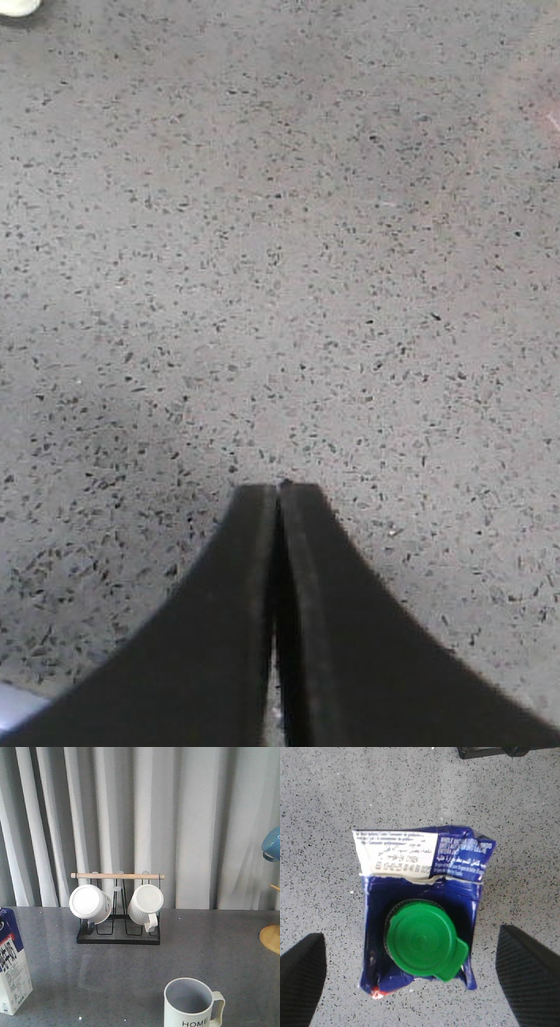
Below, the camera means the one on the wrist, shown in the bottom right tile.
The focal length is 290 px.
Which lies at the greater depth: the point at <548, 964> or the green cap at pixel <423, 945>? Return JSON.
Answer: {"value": "green cap at pixel <423, 945>"}
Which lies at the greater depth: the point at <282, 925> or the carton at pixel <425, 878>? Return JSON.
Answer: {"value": "point at <282, 925>"}
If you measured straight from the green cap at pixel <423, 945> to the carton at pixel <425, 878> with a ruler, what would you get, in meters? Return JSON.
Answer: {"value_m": 0.032}
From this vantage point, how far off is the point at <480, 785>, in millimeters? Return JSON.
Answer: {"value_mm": 362}
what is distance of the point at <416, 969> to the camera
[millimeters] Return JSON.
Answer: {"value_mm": 129}
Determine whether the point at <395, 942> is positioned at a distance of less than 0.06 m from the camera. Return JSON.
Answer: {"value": false}
